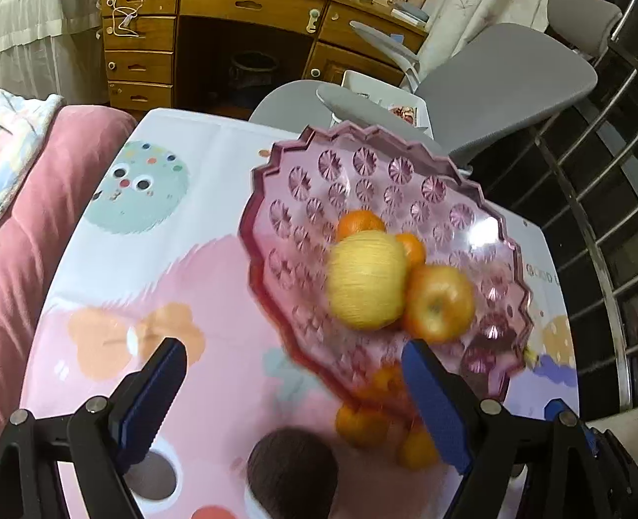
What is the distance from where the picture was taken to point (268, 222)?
213 mm

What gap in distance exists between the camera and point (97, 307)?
191 millimetres

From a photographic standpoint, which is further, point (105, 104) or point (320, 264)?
point (105, 104)

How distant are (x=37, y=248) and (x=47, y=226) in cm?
3.9

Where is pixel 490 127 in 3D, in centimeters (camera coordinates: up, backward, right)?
(23.3, -45.0, 31.3)

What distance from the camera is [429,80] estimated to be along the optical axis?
28.73 inches

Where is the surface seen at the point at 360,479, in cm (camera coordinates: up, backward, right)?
(-17.0, -19.2, 3.6)

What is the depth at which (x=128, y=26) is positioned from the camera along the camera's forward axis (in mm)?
706

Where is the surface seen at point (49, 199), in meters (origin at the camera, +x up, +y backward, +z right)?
(0.099, -0.337, -0.425)

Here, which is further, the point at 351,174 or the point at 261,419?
the point at 351,174

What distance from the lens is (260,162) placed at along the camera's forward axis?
31.5cm

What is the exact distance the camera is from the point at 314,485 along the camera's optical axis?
13.9 cm

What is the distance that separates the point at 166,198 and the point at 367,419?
25.1 cm

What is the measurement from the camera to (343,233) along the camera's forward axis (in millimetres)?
258

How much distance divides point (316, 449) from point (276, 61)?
5.188ft

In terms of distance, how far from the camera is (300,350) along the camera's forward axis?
159 mm

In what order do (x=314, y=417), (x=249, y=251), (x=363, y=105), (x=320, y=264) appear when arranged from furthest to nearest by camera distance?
(x=363, y=105) → (x=320, y=264) → (x=314, y=417) → (x=249, y=251)

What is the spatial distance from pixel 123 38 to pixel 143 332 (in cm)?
120.2

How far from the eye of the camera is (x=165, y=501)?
142mm

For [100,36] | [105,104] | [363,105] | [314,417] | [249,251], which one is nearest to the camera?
[249,251]

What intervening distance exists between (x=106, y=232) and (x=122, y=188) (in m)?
0.052

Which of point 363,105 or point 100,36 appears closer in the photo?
point 363,105

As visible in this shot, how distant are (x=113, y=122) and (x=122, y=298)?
1.504 ft
